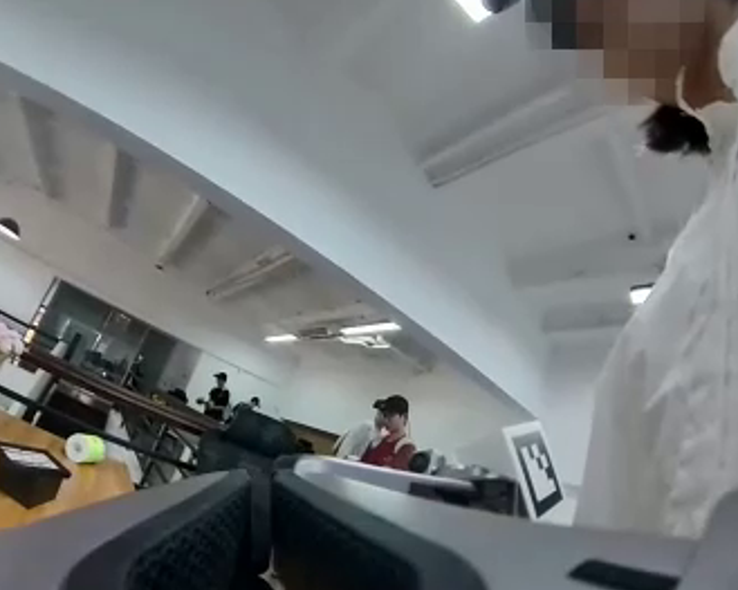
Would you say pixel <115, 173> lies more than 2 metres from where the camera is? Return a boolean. True
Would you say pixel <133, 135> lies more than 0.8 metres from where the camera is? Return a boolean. True
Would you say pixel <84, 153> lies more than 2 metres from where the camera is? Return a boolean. True
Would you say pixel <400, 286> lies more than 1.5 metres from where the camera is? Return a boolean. True
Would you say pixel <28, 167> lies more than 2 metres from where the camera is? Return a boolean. True
